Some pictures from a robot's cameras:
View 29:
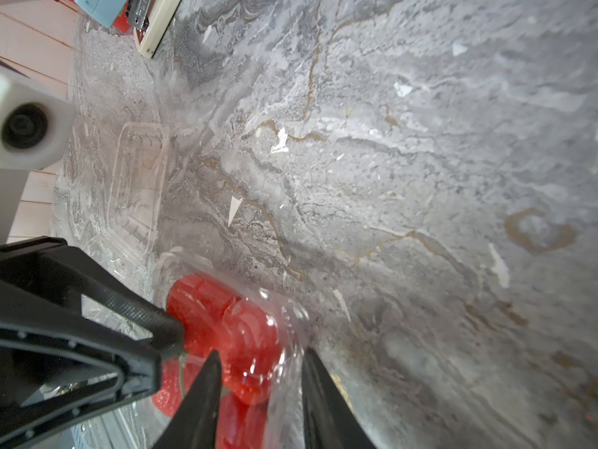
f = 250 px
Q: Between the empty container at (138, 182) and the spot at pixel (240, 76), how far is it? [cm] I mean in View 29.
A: About 15.4 cm
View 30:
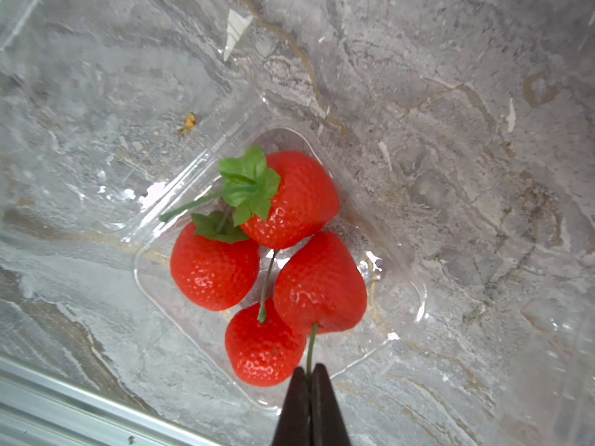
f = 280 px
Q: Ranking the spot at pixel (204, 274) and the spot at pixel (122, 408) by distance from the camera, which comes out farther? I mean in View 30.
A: The spot at pixel (122, 408)
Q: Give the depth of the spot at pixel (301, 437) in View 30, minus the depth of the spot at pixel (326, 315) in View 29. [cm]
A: -5.4 cm
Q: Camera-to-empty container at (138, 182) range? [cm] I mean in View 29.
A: About 23.5 cm
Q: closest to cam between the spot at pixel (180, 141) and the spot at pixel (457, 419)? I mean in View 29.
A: The spot at pixel (457, 419)
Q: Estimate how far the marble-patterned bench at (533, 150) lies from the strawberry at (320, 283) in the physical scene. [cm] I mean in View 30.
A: About 11.3 cm
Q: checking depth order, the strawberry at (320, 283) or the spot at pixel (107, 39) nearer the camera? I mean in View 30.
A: The strawberry at (320, 283)
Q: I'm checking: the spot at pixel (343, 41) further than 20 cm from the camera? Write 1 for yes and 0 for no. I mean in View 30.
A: 0
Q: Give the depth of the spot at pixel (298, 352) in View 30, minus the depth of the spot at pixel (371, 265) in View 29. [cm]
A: 2.1 cm
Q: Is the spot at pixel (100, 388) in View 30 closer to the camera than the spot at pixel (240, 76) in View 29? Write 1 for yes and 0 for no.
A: 0
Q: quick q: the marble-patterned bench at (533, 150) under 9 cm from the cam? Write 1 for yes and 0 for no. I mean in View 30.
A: 0
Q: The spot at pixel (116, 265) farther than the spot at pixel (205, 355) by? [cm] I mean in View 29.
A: About 14.2 cm
